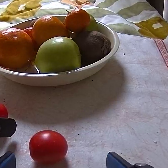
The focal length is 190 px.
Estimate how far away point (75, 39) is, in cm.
24.2
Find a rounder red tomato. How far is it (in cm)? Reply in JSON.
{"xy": [48, 147], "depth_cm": 15.7}
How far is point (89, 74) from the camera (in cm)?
22.4
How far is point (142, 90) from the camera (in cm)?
22.7
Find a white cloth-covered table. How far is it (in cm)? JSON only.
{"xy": [146, 111], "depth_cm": 20.4}
